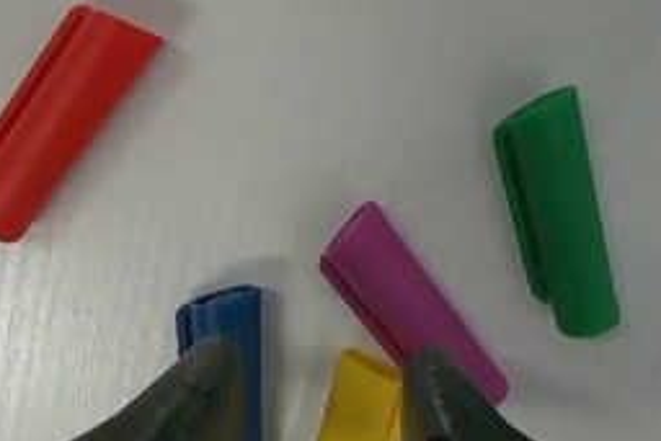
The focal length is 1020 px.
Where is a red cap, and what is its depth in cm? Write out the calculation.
Position in the image: (96, 55)
Endpoints: (17, 96), (86, 146)
Span in pixels = sqrt((86 - 17)**2 + (146 - 96)**2) = 85 px
Real span ~ 1.4 cm
Distance = focal length * real span / span in pixels = 1020 * 1.4 / 85 = 16.8 cm
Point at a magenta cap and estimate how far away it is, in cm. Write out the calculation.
Position in the image: (367, 261)
Endpoints: (379, 342), (444, 294)
Span in pixels = sqrt((444 - 379)**2 + (342 - 294)**2) = 81 px
Real span ~ 1.4 cm
Distance = focal length * real span / span in pixels = 1020 * 1.4 / 81 = 17.6 cm
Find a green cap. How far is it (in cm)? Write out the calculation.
Position in the image: (543, 158)
Endpoints: (532, 101), (579, 336)
Span in pixels = sqrt((579 - 532)**2 + (336 - 101)**2) = 240 px
Real span ~ 4.2 cm
Distance = focal length * real span / span in pixels = 1020 * 4.2 / 240 = 17.9 cm
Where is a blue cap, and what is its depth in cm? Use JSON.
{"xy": [228, 313], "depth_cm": 16.7}
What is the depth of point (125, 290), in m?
0.173
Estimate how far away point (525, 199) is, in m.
0.169
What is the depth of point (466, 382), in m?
0.127
